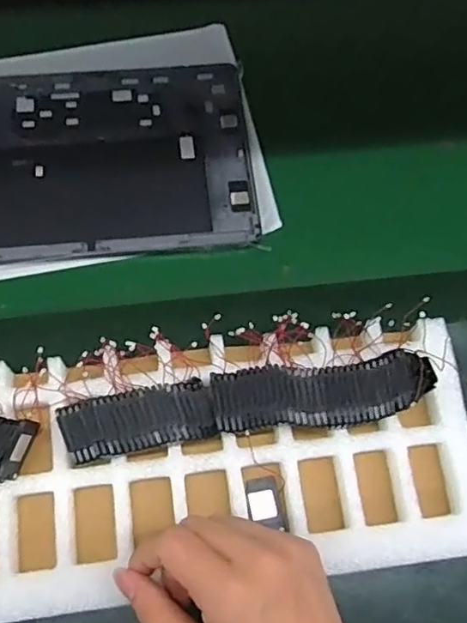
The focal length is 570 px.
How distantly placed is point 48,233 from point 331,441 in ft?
0.836

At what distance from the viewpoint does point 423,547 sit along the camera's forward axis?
0.327 m

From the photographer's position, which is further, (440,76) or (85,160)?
(440,76)

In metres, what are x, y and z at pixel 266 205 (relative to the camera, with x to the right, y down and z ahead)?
(0.024, -0.079, 0.443)

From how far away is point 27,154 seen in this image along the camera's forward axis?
0.453m

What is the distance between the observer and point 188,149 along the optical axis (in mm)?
464

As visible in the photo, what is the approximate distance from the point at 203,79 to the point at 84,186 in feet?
0.449

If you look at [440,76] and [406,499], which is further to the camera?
[440,76]

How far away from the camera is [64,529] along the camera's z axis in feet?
1.046

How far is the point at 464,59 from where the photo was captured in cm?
51.4

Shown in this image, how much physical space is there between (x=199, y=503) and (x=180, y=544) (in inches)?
2.88

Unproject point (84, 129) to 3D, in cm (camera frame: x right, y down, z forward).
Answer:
(-12.0, -14.5, 46.7)

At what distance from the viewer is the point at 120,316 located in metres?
0.401

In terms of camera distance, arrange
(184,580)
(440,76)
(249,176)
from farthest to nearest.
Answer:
1. (440,76)
2. (249,176)
3. (184,580)

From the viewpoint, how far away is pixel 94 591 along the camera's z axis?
30.5 centimetres

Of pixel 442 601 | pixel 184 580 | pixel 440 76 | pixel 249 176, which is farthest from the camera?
pixel 440 76

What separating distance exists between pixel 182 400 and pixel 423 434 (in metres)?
0.151

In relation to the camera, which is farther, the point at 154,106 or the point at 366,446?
the point at 154,106

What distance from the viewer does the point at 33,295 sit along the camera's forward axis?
0.408m

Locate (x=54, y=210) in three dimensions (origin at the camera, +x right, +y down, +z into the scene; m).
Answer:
(-0.137, -0.076, 0.435)

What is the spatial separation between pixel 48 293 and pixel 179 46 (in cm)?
24.4

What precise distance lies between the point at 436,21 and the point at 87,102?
1.005ft

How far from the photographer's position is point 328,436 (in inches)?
13.79
